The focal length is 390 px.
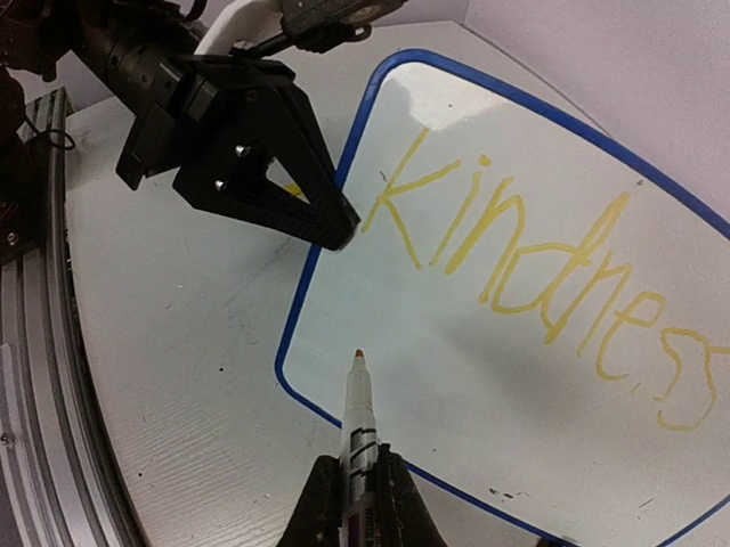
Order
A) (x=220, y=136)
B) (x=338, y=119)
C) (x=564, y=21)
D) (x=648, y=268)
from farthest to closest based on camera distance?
(x=564, y=21)
(x=338, y=119)
(x=220, y=136)
(x=648, y=268)

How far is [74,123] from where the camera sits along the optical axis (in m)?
0.419

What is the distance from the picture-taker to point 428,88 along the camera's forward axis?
0.144 meters

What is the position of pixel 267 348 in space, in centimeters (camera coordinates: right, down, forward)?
(-6.6, 5.4, 28.4)

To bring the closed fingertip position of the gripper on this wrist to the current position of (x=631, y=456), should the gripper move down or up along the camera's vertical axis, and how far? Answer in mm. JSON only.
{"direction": "down", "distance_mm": 44}

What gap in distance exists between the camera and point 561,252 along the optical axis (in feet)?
0.473

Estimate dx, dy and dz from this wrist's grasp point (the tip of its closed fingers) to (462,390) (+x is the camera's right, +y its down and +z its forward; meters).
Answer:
(0.051, 0.007, 0.093)

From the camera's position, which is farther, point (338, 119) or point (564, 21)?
point (564, 21)

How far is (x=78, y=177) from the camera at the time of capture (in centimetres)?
36.5

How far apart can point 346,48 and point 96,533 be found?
65.0cm

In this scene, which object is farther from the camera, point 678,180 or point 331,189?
point 678,180

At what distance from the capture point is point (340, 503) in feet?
0.249

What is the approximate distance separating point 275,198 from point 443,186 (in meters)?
0.083

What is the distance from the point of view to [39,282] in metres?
0.281

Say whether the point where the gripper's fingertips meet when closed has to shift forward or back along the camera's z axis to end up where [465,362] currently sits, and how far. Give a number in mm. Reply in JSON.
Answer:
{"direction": "forward", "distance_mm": 87}

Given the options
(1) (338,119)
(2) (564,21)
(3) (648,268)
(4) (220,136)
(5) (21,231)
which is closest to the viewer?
(3) (648,268)

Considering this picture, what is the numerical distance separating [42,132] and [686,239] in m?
0.633

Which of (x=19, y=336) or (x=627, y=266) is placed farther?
(x=19, y=336)

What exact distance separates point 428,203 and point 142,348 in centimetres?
24.3

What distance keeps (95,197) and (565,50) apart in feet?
2.348

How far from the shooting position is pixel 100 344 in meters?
0.271

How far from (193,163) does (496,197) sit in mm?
135

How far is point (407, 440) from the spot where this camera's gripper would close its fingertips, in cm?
13.3

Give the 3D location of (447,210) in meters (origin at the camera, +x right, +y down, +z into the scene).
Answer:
(0.038, -0.027, 0.160)

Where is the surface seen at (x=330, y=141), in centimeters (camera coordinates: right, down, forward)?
(-2.8, -14.4, 40.8)

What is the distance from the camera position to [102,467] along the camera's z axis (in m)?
0.217

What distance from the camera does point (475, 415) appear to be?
190 millimetres
